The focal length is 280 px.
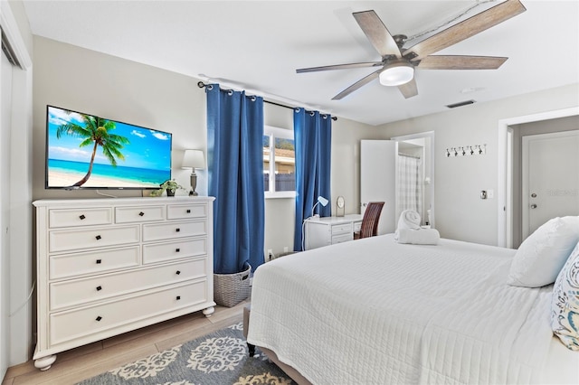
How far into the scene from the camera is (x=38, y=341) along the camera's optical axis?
184cm

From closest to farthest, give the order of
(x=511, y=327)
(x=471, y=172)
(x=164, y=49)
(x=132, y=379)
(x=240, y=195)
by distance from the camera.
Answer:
(x=511, y=327)
(x=132, y=379)
(x=164, y=49)
(x=240, y=195)
(x=471, y=172)

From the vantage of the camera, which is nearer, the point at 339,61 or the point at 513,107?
the point at 339,61

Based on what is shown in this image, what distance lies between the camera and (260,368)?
1859mm

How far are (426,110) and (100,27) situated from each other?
415cm

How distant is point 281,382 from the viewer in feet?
5.64

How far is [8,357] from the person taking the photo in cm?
191

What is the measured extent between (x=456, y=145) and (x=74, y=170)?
4681 mm

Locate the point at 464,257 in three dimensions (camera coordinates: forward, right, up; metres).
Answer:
(1.99, 1.26, -0.47)

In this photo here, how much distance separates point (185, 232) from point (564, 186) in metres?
5.28

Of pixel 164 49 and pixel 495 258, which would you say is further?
pixel 164 49

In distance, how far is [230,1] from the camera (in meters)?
1.78

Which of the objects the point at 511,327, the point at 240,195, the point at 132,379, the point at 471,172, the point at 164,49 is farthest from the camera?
the point at 471,172

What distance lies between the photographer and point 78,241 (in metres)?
1.98

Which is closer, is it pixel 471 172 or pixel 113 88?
pixel 113 88

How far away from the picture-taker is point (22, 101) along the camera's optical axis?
195cm

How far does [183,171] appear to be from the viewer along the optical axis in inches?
115

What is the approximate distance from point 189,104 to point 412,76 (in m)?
2.20

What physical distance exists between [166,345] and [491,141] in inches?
179

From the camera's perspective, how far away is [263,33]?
2.13 m

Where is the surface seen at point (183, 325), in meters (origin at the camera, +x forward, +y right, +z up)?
(2.49, -0.96, -1.21)

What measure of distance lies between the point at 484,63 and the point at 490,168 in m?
2.38

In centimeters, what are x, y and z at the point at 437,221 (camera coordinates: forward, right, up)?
(440, 236, -47)
